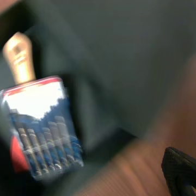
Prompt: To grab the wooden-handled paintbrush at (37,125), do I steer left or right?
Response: left

